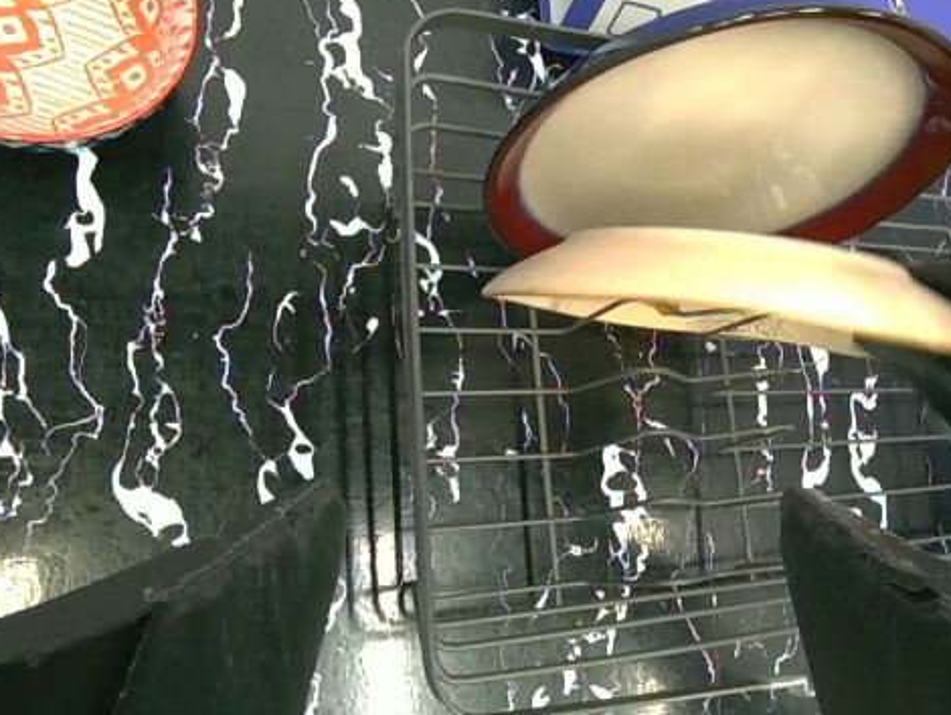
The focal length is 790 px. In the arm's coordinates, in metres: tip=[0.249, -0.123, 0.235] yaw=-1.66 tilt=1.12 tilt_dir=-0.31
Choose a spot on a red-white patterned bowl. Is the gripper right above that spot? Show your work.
Red-white patterned bowl: at (61, 17)
Where the gripper would land: (356, 535)
Offset right in the picture ~ -0.137 m
Offset up in the picture ~ 0.207 m
Picture right, in the arm's axes = (cos(yaw), sin(yaw)) = (cos(-1.66), sin(-1.66)) = (-0.089, -0.996)
Picture up, in the arm's axes = (-sin(yaw), cos(yaw)) = (0.996, -0.089)
Move = offset right * picture right + offset up * picture up = -0.137 * (-0.089, -0.996) + 0.207 * (0.996, -0.089) = (0.218, 0.118) m
Target = tip + move = (0.249, -0.123) + (0.218, 0.118) = (0.467, -0.005) m
Length of the move = sqrt(0.218**2 + 0.118**2) = 0.248 m
Lined up (within 0.02 m)? 0.248 >= 0.02, so no
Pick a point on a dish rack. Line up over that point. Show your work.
Dish rack: at (601, 470)
Where the gripper would land: (356, 535)
Offset right in the picture ~ 0.121 m
Offset up in the picture ~ 0.037 m
Picture right, in the arm's axes = (cos(yaw), sin(yaw)) = (cos(-1.66), sin(-1.66)) = (-0.089, -0.996)
Picture up, in the arm's axes = (-sin(yaw), cos(yaw)) = (0.996, -0.089)
Move = offset right * picture right + offset up * picture up = 0.121 * (-0.089, -0.996) + 0.037 * (0.996, -0.089) = (0.026, -0.124) m
Target = tip + move = (0.249, -0.123) + (0.026, -0.124) = (0.275, -0.247) m
Length of the move = sqrt(0.026**2 + (-0.124)**2) = 0.127 m
Lined up already (within 0.02 m)? 0.127 >= 0.02, so no
